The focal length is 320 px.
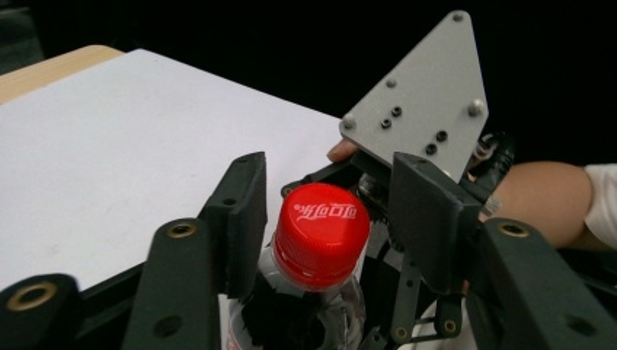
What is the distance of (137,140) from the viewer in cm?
41.1

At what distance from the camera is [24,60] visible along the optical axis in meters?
1.40

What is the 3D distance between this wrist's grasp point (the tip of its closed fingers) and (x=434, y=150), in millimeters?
50

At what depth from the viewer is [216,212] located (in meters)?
0.08

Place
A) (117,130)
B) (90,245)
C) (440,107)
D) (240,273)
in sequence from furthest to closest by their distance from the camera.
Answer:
(117,130), (90,245), (440,107), (240,273)

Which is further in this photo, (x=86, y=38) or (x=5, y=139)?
(x=86, y=38)

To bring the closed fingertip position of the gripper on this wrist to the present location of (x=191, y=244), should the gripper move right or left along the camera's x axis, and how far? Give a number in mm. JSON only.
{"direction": "left", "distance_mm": 35}

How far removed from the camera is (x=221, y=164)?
0.42m

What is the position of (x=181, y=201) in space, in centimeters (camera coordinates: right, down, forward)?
(-14.4, 3.0, 35.6)

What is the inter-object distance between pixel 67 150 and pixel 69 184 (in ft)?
0.19

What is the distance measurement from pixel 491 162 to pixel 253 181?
141 mm

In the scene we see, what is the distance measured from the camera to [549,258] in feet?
0.21

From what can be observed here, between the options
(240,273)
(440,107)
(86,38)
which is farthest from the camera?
(86,38)

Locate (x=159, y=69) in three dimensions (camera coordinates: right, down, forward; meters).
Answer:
(-0.262, -0.186, 0.552)

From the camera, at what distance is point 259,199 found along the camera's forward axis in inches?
3.77

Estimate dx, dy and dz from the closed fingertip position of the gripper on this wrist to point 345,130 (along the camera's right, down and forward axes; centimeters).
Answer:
(0.8, -2.3, 4.0)

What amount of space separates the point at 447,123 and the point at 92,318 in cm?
13.8

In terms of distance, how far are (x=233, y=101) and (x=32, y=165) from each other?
281 mm

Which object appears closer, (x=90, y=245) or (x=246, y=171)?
(x=246, y=171)

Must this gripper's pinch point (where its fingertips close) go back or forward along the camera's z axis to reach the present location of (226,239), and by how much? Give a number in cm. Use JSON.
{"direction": "back", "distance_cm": 3.2}

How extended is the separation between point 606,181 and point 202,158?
46.8cm

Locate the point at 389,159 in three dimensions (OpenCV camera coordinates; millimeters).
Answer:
(36, -7, 143)

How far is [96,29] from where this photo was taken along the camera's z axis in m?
1.16

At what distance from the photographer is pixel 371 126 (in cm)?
14.9

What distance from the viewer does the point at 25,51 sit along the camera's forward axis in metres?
1.45

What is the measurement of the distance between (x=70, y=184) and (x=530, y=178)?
50.0 cm

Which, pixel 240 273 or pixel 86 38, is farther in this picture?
pixel 86 38
